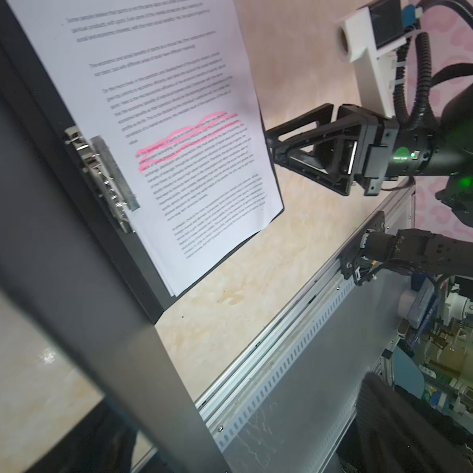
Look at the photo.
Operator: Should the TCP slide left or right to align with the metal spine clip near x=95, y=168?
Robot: Left.
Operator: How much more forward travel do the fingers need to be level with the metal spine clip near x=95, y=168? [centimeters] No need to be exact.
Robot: 19 cm.
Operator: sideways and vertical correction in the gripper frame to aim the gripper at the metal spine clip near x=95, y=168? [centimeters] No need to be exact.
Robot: 14 cm to the left, 3 cm up.
